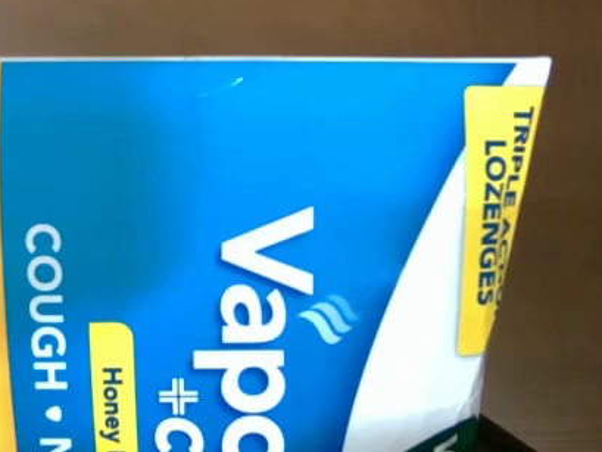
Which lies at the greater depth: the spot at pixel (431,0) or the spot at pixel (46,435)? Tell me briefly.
That's the spot at pixel (431,0).

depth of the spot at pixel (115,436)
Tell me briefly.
6.6 cm or so.

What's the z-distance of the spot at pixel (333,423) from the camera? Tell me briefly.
Maybe 7.1 cm.

